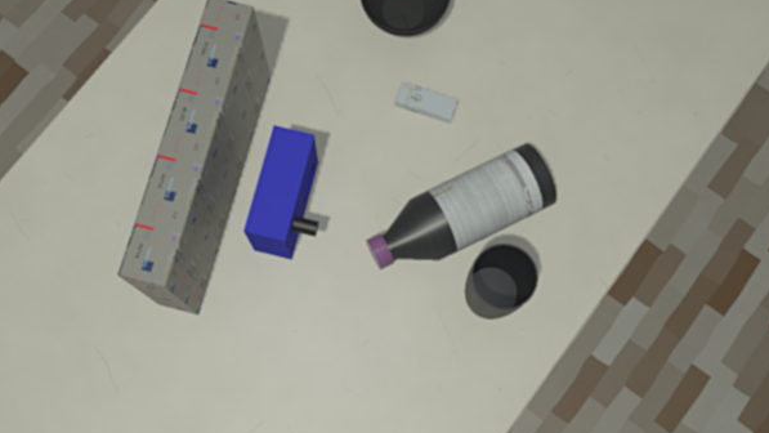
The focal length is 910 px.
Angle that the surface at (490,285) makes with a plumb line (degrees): 90
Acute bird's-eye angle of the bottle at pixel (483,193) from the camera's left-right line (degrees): 27
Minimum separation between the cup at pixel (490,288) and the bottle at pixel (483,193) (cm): 2
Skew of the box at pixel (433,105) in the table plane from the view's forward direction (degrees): 76
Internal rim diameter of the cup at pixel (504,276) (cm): 5
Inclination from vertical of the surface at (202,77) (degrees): 90
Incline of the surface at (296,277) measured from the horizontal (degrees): 0
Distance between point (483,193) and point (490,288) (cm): 9
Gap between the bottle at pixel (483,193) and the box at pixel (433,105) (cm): 6
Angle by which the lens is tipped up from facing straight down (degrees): 15
